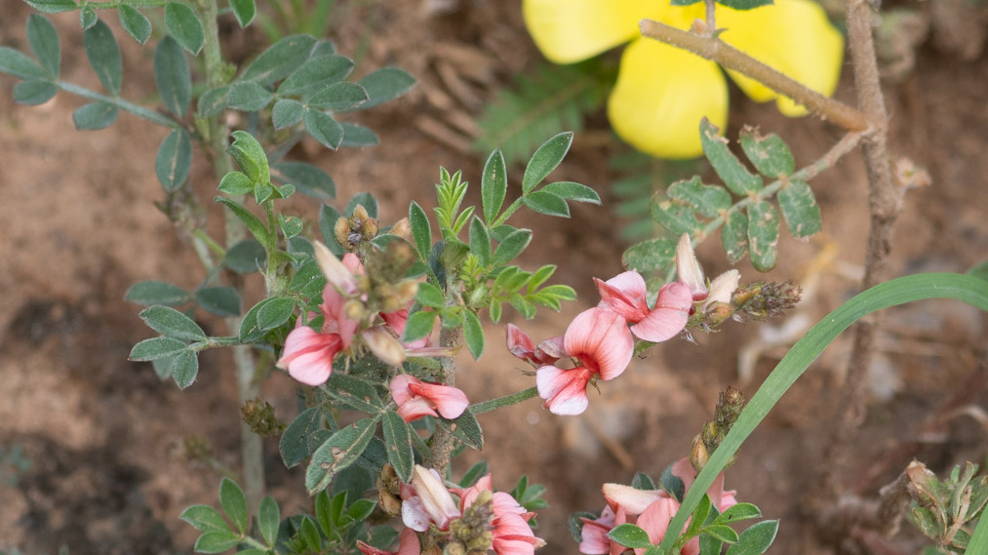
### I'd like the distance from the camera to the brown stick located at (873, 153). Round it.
22 centimeters.

